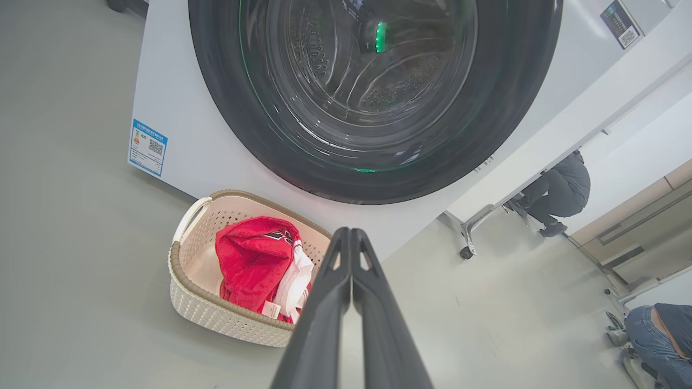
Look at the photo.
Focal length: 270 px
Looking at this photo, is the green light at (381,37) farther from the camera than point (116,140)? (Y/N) N
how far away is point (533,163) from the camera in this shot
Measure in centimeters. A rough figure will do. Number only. 105
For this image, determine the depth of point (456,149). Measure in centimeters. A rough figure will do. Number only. 40
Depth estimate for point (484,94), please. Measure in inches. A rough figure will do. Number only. 14
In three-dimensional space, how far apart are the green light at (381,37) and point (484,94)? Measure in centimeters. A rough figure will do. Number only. 17
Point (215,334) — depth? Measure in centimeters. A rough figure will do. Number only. 44
